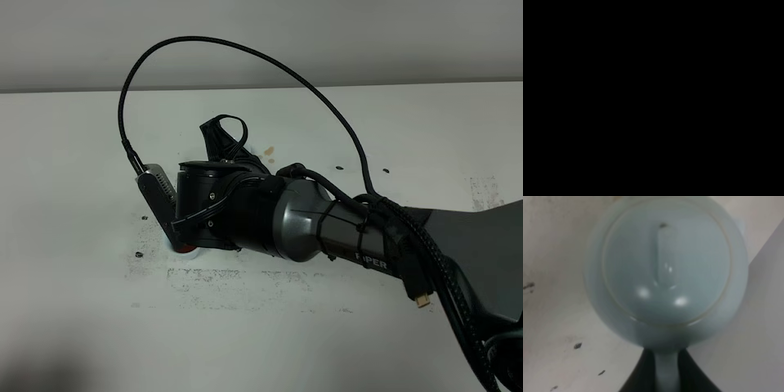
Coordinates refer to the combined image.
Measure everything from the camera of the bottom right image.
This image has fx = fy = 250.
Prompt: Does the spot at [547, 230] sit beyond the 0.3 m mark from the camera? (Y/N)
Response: N

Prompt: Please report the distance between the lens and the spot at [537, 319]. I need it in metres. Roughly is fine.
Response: 0.23 m or so.

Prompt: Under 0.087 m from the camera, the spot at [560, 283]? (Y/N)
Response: N

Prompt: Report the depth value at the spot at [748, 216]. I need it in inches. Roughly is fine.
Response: Maybe 13 in.

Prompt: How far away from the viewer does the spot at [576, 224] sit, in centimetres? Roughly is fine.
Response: The camera is 19 cm from the spot at [576, 224].

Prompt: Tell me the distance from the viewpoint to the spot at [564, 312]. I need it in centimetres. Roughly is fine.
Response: 24 cm from the camera.

